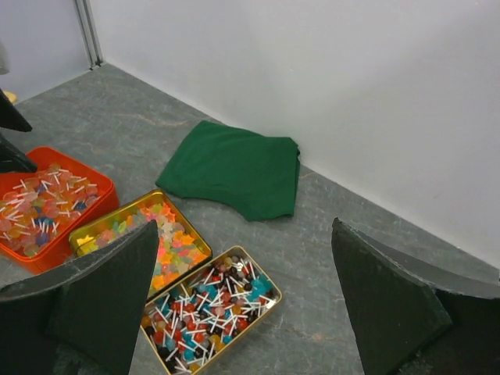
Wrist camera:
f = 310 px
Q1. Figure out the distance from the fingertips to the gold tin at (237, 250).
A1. Roughly 0.379 m.

